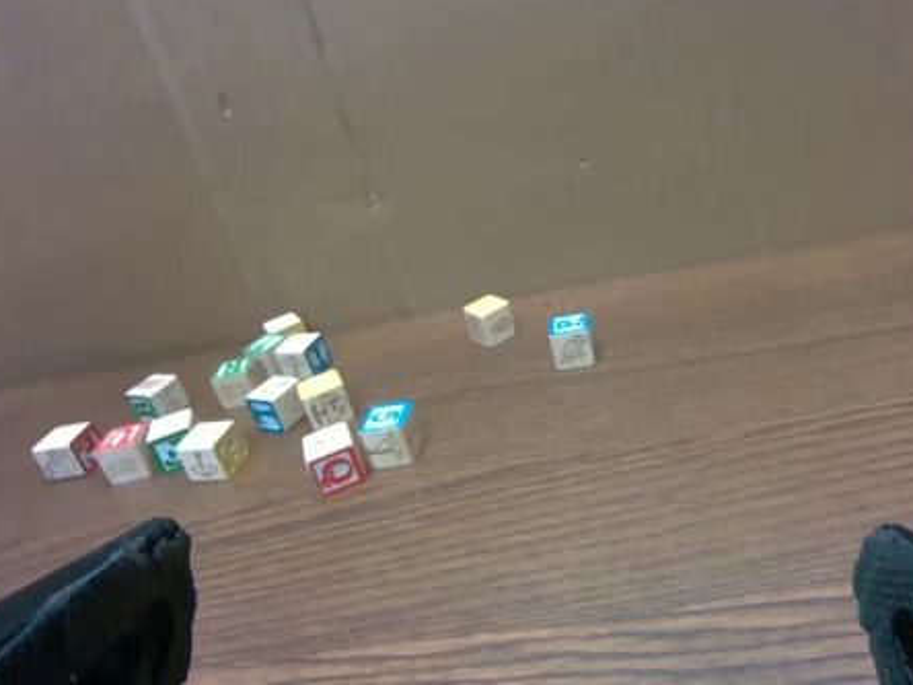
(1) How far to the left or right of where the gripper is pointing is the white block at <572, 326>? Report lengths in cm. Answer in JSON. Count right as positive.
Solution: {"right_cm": 2.0}
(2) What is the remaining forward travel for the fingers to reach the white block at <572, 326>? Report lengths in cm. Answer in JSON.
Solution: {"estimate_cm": 36.3}
